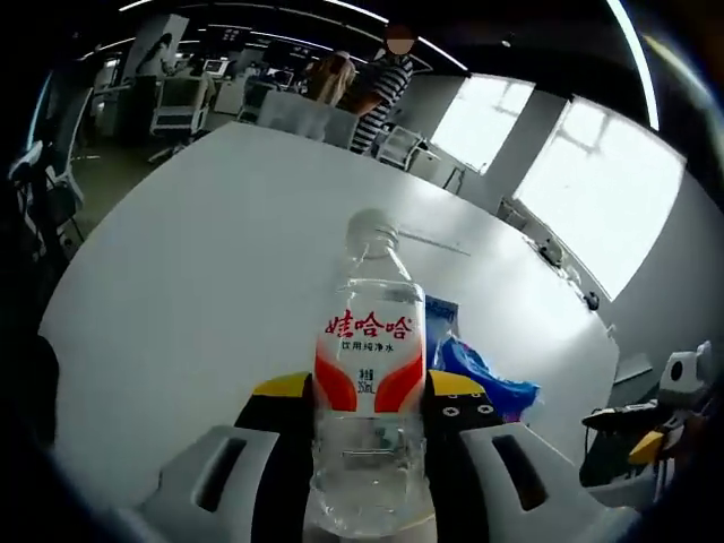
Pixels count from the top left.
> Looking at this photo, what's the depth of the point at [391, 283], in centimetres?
10.6 centimetres.
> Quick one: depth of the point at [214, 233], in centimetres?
25.7 centimetres.
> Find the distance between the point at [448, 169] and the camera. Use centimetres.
330.3 centimetres.
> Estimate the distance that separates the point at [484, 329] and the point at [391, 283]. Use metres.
0.318 metres.
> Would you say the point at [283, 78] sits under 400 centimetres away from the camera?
Yes.
